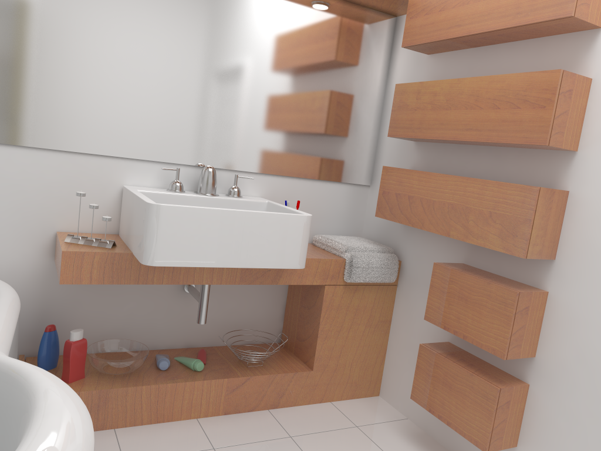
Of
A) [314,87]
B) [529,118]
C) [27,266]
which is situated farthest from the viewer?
[314,87]

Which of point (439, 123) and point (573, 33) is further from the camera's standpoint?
point (439, 123)

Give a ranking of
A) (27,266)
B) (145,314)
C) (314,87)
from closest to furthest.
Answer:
(27,266) → (145,314) → (314,87)

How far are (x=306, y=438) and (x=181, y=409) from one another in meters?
0.53

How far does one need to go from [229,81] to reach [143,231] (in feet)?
2.95

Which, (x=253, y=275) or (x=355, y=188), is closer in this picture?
(x=253, y=275)

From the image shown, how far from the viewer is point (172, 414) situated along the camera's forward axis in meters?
2.15

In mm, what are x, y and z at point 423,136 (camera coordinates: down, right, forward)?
(-381, 527, 2231)

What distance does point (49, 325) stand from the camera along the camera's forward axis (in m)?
2.07

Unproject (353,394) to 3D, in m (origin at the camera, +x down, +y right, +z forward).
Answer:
(0.84, 0.26, 2.58)

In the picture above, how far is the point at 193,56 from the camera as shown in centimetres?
227

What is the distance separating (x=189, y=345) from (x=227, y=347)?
0.62ft

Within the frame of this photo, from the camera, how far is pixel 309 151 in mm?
2615

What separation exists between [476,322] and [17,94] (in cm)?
193

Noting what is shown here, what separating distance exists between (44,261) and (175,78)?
37.1 inches

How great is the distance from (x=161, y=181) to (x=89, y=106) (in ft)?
1.39

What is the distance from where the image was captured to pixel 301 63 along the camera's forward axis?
2.51 meters

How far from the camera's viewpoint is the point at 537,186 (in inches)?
75.3

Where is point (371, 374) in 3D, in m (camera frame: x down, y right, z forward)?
(0.75, 0.36, 2.61)

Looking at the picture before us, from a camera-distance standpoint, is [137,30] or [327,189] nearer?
[137,30]

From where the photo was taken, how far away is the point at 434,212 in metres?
2.15

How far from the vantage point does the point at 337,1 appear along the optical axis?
254 centimetres

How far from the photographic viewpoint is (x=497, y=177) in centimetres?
208
